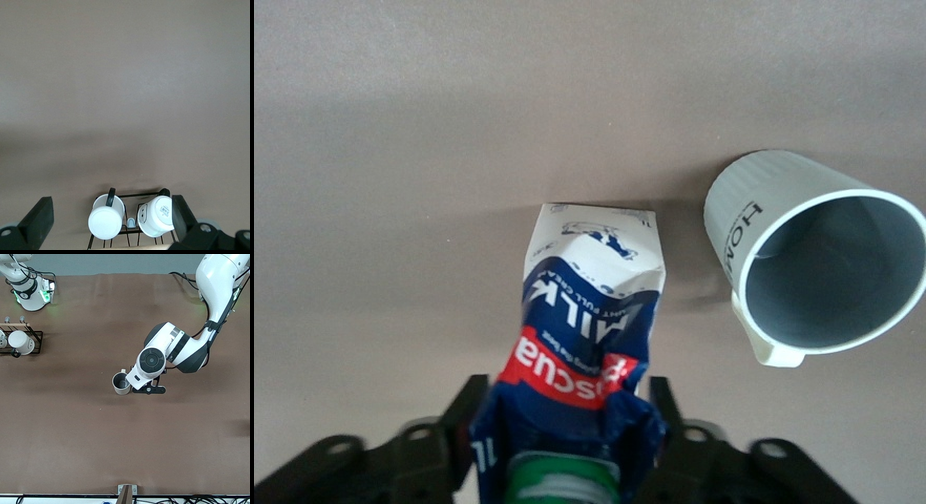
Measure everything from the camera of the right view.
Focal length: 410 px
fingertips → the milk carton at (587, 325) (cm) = 4
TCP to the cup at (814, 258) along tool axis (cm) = 8
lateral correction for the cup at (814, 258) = right
